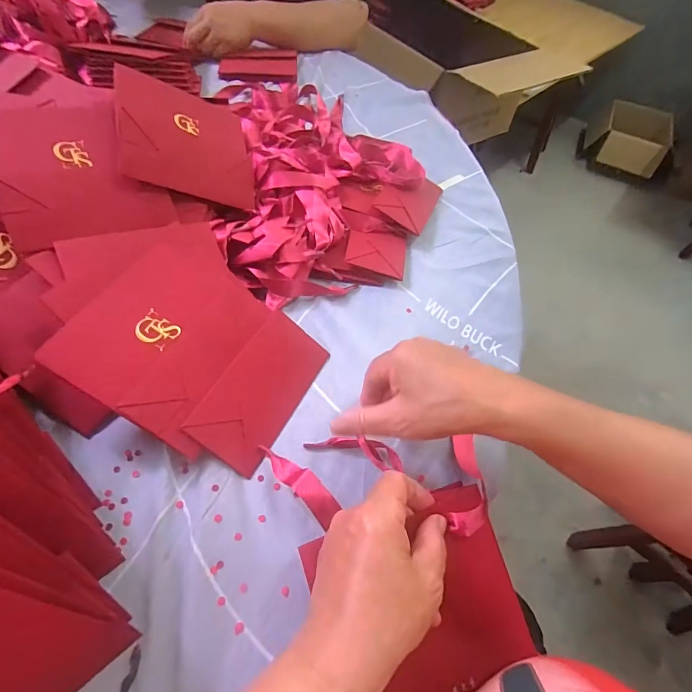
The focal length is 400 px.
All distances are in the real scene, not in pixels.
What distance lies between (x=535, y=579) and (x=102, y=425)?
1.158m

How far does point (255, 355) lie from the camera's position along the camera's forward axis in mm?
346

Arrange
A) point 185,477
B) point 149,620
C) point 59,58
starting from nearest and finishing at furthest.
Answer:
point 149,620 < point 185,477 < point 59,58

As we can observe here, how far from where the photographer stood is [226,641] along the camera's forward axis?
0.857ft

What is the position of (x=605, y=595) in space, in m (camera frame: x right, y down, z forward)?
(0.696, 0.668, 1.061)

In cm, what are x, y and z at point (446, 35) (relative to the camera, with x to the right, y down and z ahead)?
(34.6, -107.2, 136.6)

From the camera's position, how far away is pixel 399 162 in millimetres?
559

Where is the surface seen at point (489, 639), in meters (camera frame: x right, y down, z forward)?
(0.100, 0.205, 0.276)

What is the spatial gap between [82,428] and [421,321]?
332mm

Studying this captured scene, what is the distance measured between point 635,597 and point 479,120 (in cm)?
147.8

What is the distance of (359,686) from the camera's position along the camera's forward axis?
186 millimetres

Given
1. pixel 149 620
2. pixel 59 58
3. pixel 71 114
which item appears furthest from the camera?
pixel 59 58

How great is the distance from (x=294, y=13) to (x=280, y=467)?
2.933ft

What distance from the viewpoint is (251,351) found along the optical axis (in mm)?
346

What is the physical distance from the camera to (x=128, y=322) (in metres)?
0.321

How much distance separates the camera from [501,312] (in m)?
0.450

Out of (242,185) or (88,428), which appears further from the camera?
(242,185)

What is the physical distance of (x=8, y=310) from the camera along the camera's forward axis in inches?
13.55

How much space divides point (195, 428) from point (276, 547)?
0.109 meters

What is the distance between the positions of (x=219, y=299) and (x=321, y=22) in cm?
77.9

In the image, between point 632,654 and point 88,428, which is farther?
point 632,654

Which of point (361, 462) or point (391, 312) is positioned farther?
point (391, 312)

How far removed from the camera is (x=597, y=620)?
1.034 metres
